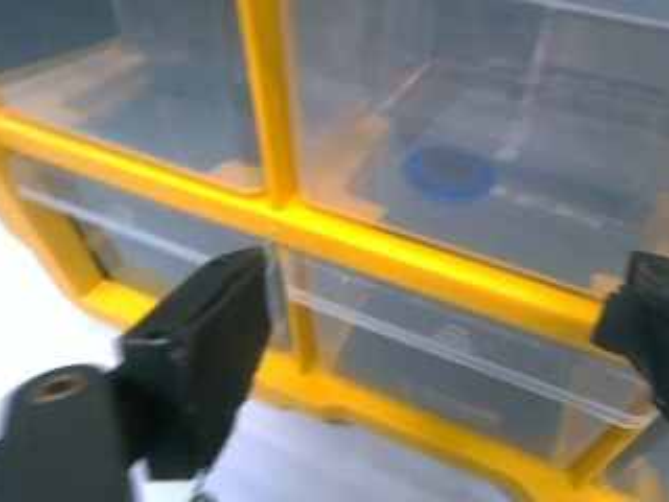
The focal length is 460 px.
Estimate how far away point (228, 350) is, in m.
0.076
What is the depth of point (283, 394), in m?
0.200
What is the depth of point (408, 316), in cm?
13.5
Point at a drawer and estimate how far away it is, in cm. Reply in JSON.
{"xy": [429, 346], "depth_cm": 13.5}
